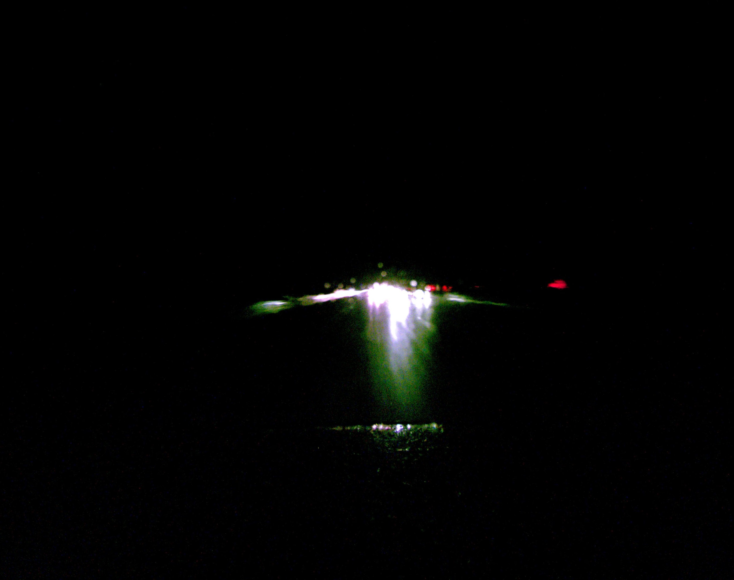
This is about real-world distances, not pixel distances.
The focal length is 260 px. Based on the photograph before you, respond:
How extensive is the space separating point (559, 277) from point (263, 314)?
60.0m

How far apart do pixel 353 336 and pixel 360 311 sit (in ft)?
31.7

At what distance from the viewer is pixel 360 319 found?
1471 cm

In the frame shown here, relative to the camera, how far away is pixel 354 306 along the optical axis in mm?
24395

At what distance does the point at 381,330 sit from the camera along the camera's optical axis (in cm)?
1038

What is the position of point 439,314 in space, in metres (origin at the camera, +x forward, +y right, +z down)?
(15.71, 4.32, 1.30)

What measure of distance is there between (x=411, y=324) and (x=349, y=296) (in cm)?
4015

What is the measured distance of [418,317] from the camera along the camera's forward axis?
14.6 meters

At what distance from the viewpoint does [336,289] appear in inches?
1826

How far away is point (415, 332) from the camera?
9.65m

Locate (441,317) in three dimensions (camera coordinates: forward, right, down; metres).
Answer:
(13.88, 3.93, 1.35)

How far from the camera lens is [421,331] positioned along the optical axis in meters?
9.87

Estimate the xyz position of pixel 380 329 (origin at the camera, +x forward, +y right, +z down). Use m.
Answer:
(10.71, 0.50, 1.51)

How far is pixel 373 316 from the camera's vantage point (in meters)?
15.5

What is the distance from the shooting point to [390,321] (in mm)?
13304

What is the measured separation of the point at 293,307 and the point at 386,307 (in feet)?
27.7
